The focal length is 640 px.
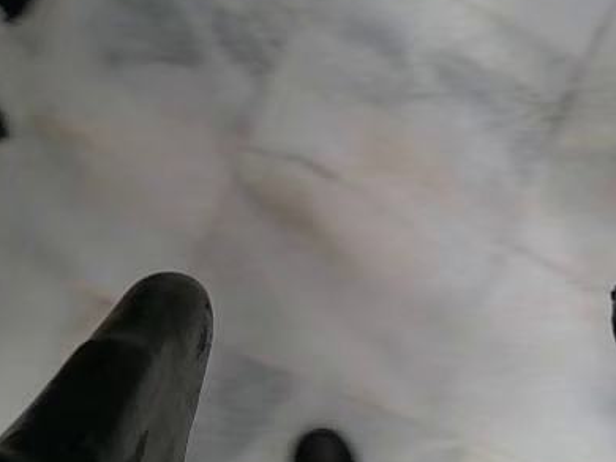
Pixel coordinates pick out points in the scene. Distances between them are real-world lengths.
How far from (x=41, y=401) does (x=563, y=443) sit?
0.580 metres

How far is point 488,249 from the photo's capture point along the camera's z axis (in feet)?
1.907

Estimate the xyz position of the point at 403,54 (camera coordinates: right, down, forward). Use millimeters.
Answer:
(91, -168, 604)

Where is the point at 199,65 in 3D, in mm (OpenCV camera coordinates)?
(-110, -169, 652)

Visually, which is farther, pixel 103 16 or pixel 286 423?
pixel 103 16

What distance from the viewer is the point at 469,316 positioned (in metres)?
0.580

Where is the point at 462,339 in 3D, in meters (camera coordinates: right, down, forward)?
(0.142, 0.100, 0.580)

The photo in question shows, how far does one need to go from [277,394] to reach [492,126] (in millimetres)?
324

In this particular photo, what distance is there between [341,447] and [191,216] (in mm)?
268

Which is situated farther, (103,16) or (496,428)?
(103,16)

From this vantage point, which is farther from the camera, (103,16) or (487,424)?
(103,16)

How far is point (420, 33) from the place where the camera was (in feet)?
1.976

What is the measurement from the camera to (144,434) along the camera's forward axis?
0.230 feet

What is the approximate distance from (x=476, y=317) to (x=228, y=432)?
10.31 inches

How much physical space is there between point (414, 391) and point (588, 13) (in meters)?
0.381

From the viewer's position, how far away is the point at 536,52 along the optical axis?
0.584 metres

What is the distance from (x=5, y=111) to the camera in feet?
2.410

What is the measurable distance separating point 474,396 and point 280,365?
18.3cm

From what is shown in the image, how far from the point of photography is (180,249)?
2.101ft

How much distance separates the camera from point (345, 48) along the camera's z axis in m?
0.614

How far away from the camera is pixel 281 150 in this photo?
0.621 meters
